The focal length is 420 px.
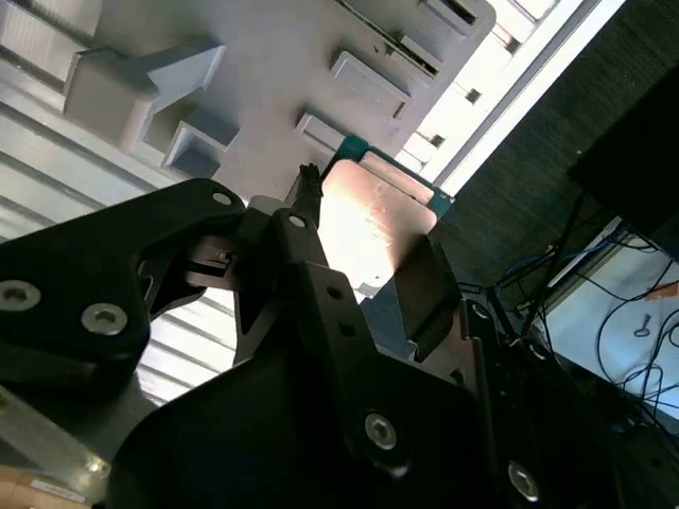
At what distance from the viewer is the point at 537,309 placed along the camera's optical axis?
109.0cm

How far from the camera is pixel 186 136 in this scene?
284 millimetres

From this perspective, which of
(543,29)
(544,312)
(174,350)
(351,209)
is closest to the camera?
(351,209)

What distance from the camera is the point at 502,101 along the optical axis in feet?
0.992

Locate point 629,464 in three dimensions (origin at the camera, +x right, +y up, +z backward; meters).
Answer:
(0.060, -0.044, -0.086)

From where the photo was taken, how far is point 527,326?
1.075m

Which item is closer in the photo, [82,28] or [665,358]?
[82,28]

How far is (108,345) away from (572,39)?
32.9 cm

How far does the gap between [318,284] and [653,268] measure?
1.433m

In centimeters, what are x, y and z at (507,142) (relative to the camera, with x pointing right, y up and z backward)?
(46.0, 29.5, -113.4)

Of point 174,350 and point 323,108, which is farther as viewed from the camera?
point 174,350

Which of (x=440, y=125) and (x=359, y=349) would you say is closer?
(x=359, y=349)

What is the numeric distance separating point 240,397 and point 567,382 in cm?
8.3

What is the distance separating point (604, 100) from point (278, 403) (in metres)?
1.288

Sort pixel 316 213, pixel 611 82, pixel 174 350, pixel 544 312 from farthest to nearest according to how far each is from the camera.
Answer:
pixel 544 312 > pixel 611 82 > pixel 174 350 > pixel 316 213

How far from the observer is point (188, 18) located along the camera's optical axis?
271 millimetres

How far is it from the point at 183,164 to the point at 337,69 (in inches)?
4.90

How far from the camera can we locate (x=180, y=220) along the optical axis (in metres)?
0.094

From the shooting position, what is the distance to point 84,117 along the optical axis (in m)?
0.167

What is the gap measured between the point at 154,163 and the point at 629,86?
119.6 centimetres

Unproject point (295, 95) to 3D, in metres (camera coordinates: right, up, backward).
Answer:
(-0.030, 0.109, -0.296)

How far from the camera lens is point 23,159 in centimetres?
32.7

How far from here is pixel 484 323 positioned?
115 millimetres
